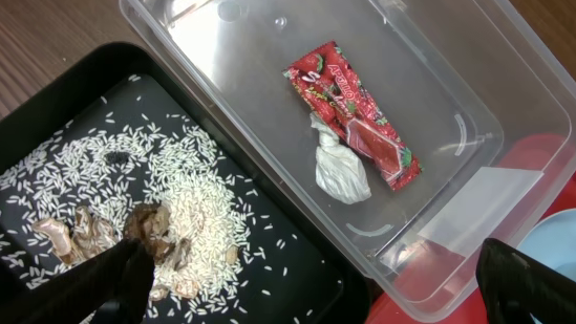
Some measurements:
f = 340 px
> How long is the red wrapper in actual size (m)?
~0.134 m
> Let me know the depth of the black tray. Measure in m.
~0.277 m
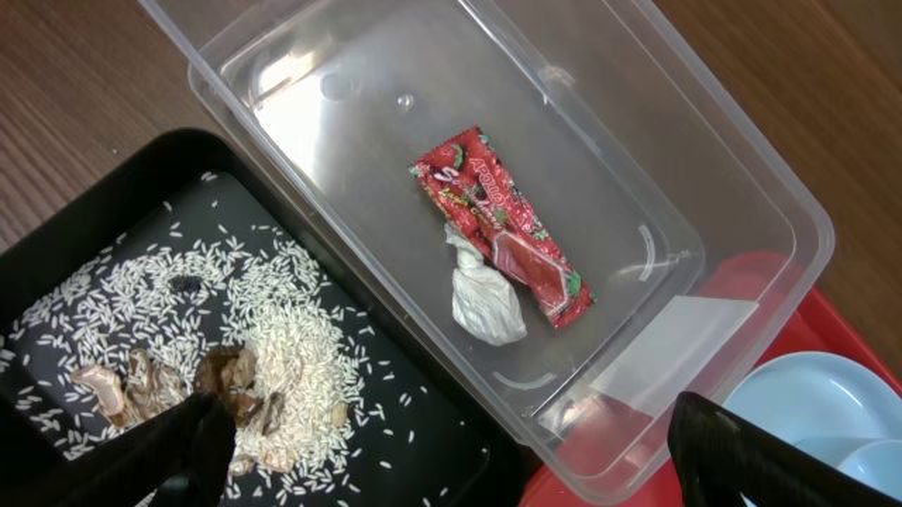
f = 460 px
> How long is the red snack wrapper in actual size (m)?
~0.134 m
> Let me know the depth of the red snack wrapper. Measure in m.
~0.280 m
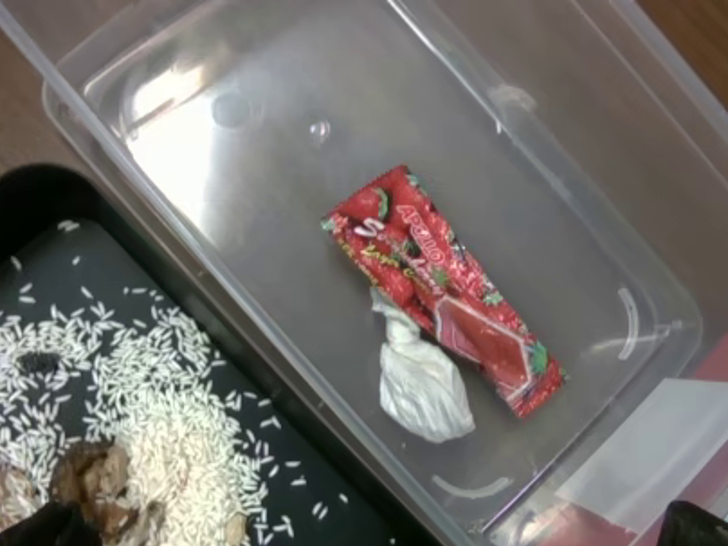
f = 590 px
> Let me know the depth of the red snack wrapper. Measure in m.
~0.280 m
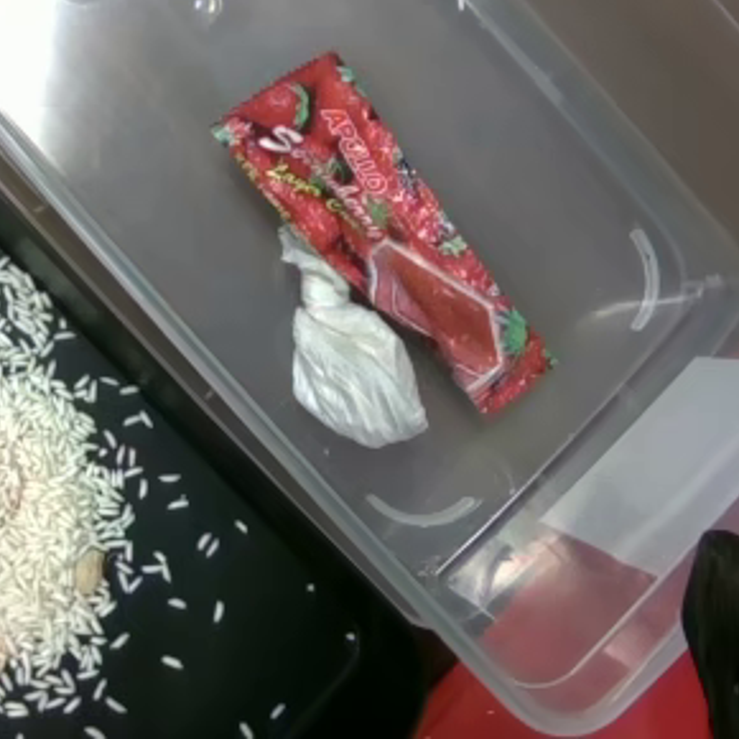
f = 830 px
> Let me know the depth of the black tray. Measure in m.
~0.279 m
